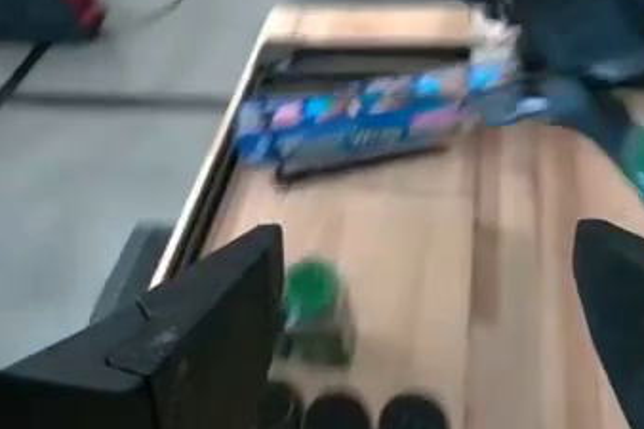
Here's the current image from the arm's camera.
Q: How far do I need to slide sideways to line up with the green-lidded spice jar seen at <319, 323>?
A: The lateral offset of the green-lidded spice jar seen at <319, 323> from the gripper fingertips is 1.8 in left.
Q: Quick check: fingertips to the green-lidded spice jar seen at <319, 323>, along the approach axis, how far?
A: In the gripper's forward direction, the gap from the tips to the green-lidded spice jar seen at <319, 323> measures 11.1 in.
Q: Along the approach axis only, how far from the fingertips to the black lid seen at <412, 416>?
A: Ignoring sideways offset, the black lid seen at <412, 416> is ahead of the fingertips along the gripper's axis by 7.8 in.
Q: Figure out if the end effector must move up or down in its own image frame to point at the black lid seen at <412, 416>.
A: As shown by the wrist cam, the gripper reaches the black lid seen at <412, 416> in aim by moving down.
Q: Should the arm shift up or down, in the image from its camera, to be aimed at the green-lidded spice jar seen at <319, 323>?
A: Seen from the hand camera, aiming at the green-lidded spice jar seen at <319, 323> calls for a shift down.
